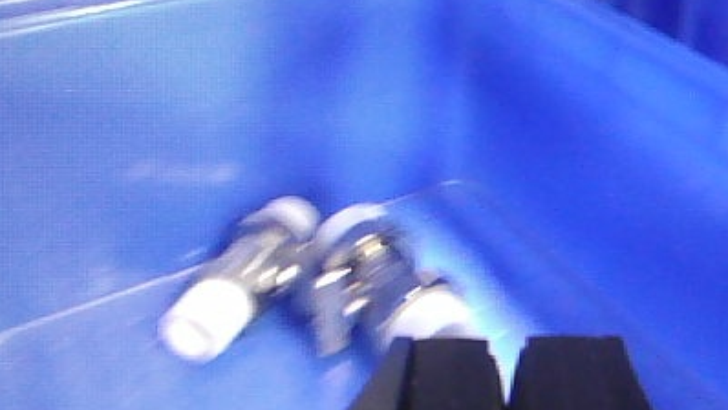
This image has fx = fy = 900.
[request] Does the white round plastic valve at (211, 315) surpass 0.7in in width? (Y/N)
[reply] Y
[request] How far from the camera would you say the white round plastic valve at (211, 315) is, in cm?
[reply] Its depth is about 42.4cm.
